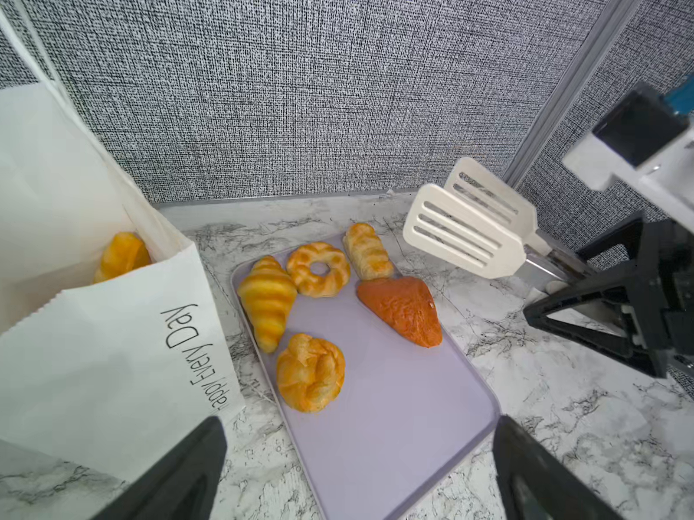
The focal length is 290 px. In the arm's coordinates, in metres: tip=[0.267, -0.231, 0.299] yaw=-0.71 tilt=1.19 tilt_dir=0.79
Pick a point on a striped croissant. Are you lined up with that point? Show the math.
Striped croissant: at (266, 291)
Where the gripper would land, going straight down: (301, 506)
Gap right in the image ≈ -0.076 m
Gap up in the image ≈ 0.220 m
Image right, in the arm's axes = (cos(yaw), sin(yaw)) = (cos(-0.71), sin(-0.71)) = (0.758, -0.652)
Image up, in the arm's axes = (-sin(yaw), cos(yaw)) = (0.652, 0.758)
Move = gap right × image right + gap up × image up = -0.076 × (0.758, -0.652) + 0.220 × (0.652, 0.758) = (0.086, 0.216) m
Goal = tip + move = (0.267, -0.231) + (0.086, 0.216) = (0.353, -0.015) m
Length of the move = √(0.086² + 0.216²) = 0.232 m
Lined up (within 0.02 m)? 0.232 ≥ 0.02, so no
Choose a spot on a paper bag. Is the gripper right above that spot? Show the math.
Paper bag: at (84, 372)
Where the gripper would land, going straight down: (301, 506)
Gap right in the image ≈ -0.137 m
Gap up in the image ≈ 0.042 m
Image right, in the arm's axes = (cos(yaw), sin(yaw)) = (cos(-0.71), sin(-0.71)) = (0.758, -0.652)
Image up, in the arm's axes = (-sin(yaw), cos(yaw)) = (0.652, 0.758)
Move = gap right × image right + gap up × image up = -0.137 × (0.758, -0.652) + 0.042 × (0.652, 0.758) = (-0.076, 0.121) m
Goal = tip + move = (0.267, -0.231) + (-0.076, 0.121) = (0.191, -0.110) m
Length of the move = √((-0.076)² + 0.121²) = 0.143 m
Lined up (within 0.02 m)? 0.143 ≥ 0.02, so no
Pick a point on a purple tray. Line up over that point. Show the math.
Purple tray: at (414, 410)
Where the gripper would land, going straight down: (301, 506)
Gap right in the image ≈ 0.139 m
Gap up in the image ≈ 0.096 m
Image right, in the arm's axes = (cos(yaw), sin(yaw)) = (cos(-0.71), sin(-0.71)) = (0.758, -0.652)
Image up, in the arm's axes = (-sin(yaw), cos(yaw)) = (0.652, 0.758)
Move = gap right × image right + gap up × image up = 0.139 × (0.758, -0.652) + 0.096 × (0.652, 0.758) = (0.168, -0.018) m
Goal = tip + move = (0.267, -0.231) + (0.168, -0.018) = (0.435, -0.249) m
Length of the move = √(0.168² + (-0.018)²) = 0.169 m
Lined up before the move (within 0.02 m)? 0.169 ≥ 0.02, so no
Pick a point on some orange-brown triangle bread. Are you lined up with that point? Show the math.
Orange-brown triangle bread: at (400, 300)
Where the gripper would land, going straight down: (301, 506)
Gap right in the image ≈ 0.119 m
Gap up in the image ≈ 0.228 m
Image right, in the arm's axes = (cos(yaw), sin(yaw)) = (cos(-0.71), sin(-0.71)) = (0.758, -0.652)
Image up, in the arm's axes = (-sin(yaw), cos(yaw)) = (0.652, 0.758)
Move = gap right × image right + gap up × image up = 0.119 × (0.758, -0.652) + 0.228 × (0.652, 0.758) = (0.239, 0.095) m
Goal = tip + move = (0.267, -0.231) + (0.239, 0.095) = (0.506, -0.136) m
Length of the move = √(0.239² + 0.095²) = 0.257 m
Lined up (within 0.02 m)? 0.257 ≥ 0.02, so no
